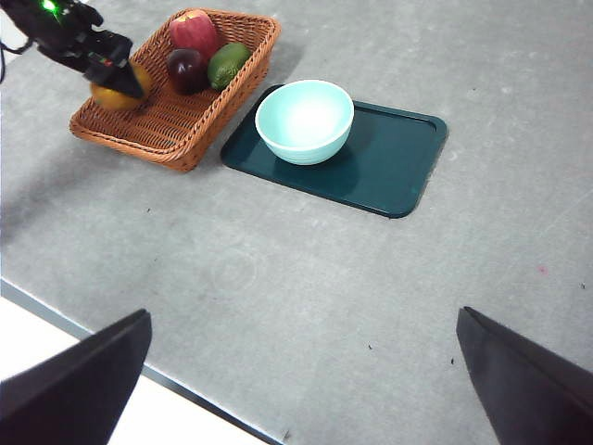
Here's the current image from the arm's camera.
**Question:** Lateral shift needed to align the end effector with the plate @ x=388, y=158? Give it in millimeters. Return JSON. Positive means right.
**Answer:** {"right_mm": 105}

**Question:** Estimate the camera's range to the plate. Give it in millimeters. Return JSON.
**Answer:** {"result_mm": 519}

